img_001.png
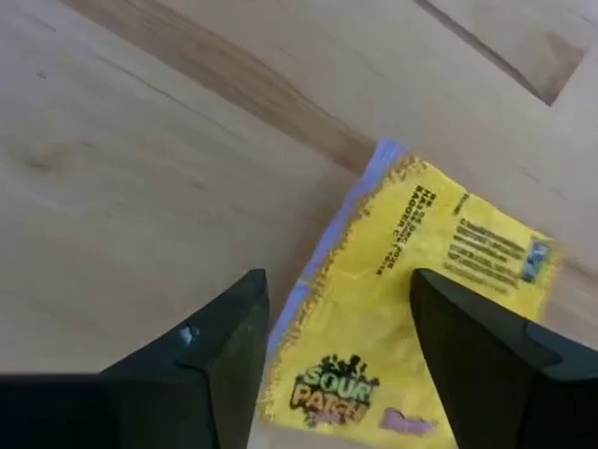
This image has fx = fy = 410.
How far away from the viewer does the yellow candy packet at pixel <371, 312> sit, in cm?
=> 11.0
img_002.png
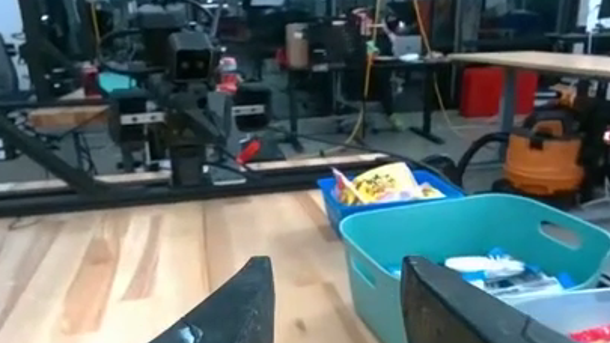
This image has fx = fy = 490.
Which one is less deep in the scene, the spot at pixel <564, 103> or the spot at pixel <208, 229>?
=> spot at pixel <208, 229>
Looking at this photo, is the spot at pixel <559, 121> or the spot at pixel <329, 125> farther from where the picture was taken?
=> spot at pixel <329, 125>
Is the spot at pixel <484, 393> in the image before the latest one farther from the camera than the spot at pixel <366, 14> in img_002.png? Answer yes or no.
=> No.
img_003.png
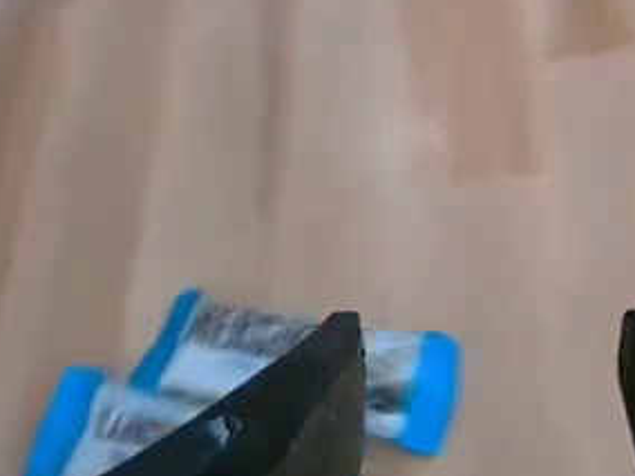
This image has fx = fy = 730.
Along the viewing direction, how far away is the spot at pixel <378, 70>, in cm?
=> 26.8
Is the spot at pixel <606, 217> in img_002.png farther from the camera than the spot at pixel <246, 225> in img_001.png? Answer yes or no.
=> Yes.
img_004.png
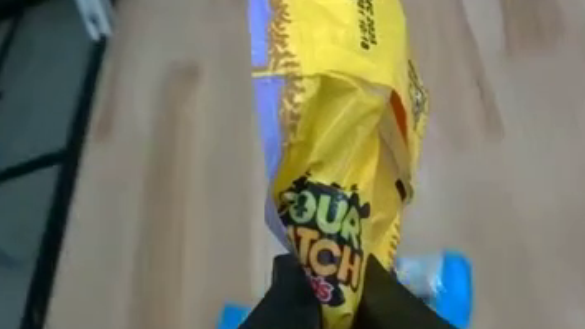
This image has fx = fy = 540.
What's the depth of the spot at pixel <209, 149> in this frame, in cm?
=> 33.4
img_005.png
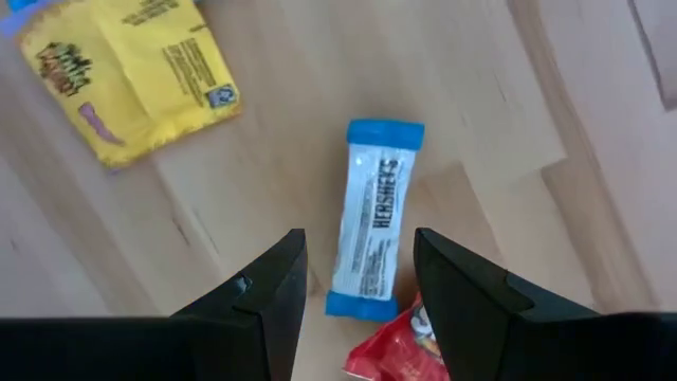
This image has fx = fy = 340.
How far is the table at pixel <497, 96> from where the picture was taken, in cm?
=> 15.3
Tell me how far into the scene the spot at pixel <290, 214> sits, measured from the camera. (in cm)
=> 17.2
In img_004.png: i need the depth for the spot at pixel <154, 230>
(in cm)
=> 31.6
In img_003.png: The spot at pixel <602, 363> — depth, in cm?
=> 19.8
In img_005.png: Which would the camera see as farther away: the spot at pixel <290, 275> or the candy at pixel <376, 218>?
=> candy at pixel <376, 218>
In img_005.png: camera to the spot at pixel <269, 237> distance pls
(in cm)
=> 17.5
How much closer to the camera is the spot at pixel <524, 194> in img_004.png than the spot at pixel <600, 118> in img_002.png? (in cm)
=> 268.5
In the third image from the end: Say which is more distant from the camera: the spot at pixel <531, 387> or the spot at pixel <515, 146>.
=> spot at pixel <515, 146>
